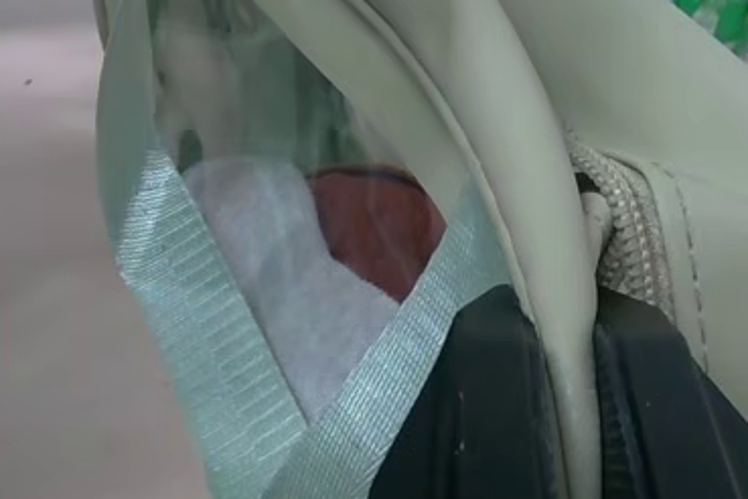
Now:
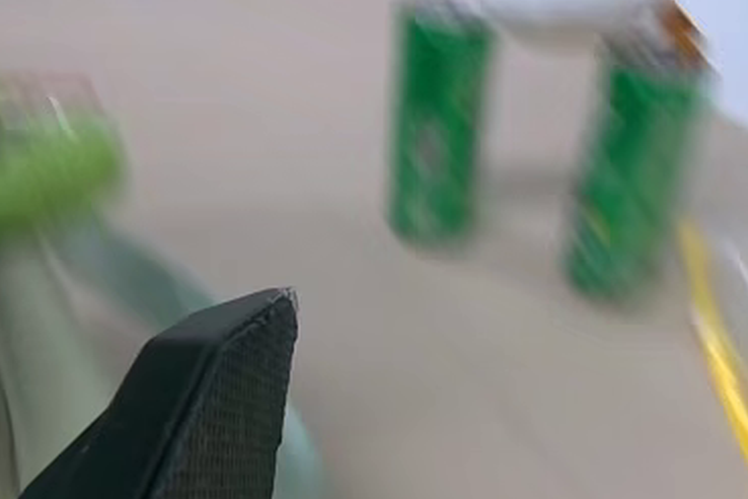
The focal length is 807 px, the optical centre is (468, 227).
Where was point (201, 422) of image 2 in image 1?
on the gripper
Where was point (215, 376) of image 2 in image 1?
on the gripper
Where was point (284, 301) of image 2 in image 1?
on the gripper
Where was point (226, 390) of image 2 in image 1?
on the gripper
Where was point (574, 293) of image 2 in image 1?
out of view
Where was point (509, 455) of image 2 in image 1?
out of view
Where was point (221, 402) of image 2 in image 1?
on the gripper
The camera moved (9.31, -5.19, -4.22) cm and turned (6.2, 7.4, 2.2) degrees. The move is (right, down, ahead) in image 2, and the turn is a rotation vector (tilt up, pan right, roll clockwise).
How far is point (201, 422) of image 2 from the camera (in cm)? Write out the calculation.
In image 1: it moves with the camera, so can't triangulate
Estimated depth: about 7.0 cm
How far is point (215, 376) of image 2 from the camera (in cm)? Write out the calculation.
In image 1: it moves with the camera, so can't triangulate
Estimated depth: about 7.5 cm
